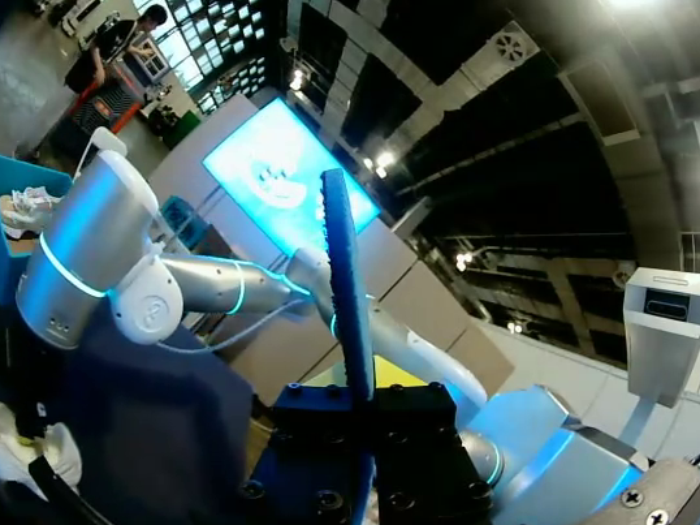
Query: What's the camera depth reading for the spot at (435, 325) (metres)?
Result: 2.16m
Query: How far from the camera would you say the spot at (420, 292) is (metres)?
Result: 2.15m
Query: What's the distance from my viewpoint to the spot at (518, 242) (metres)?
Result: 5.53m
